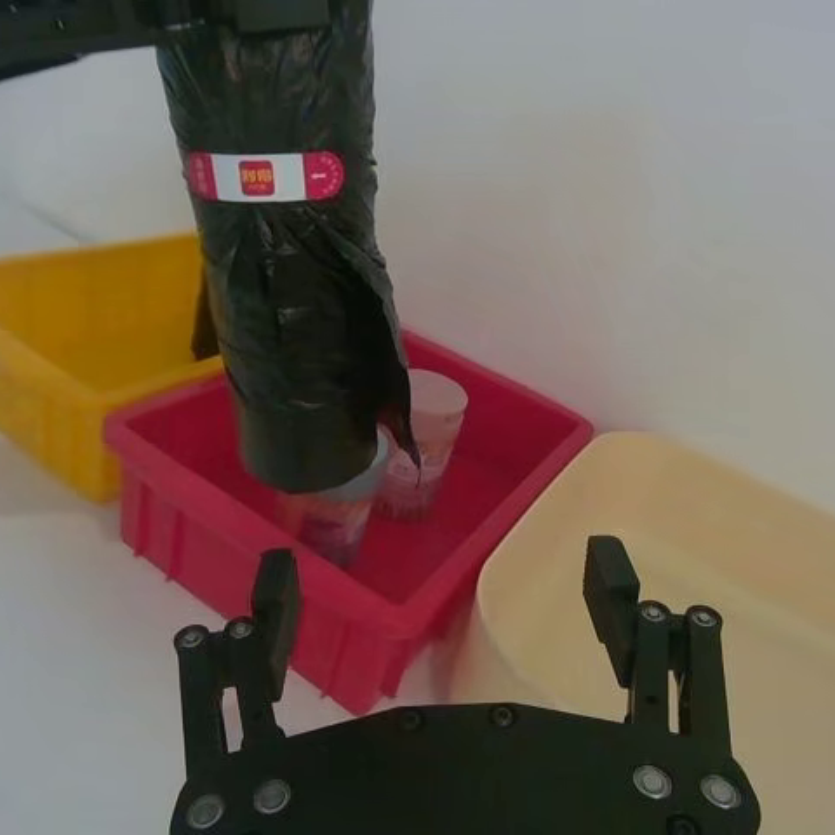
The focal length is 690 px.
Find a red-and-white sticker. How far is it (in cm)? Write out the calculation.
Pixel: (228, 178)
Edge pixels: (188, 176), (343, 176)
Apparent size = 343 - 188 = 155 px
Actual size ≈ 3.5 cm
Distance from the camera = focal length * actual size / apparent size = 690 * 3.5 / 155 = 15.6 cm
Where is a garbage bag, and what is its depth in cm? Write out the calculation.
Pixel: (298, 287)
Edge pixels: (265, 33), (311, 490)
Apparent size = sqrt((311 - 265)^2 + (490 - 33)^2) = 459 px
Actual size ≈ 11.4 cm
Distance from the camera = focal length * actual size / apparent size = 690 * 11.4 / 459 = 17.1 cm
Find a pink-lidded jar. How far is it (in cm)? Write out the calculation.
Pixel: (409, 487)
Edge pixels: (405, 519), (442, 376)
Apparent size = sqrt((442 - 405)^2 + (519 - 376)^2) = 148 px
Actual size ≈ 8.8 cm
Distance from the camera = focal length * actual size / apparent size = 690 * 8.8 / 148 = 41.0 cm
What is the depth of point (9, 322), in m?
0.439
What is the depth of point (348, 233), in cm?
16.0
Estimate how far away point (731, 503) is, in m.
0.417
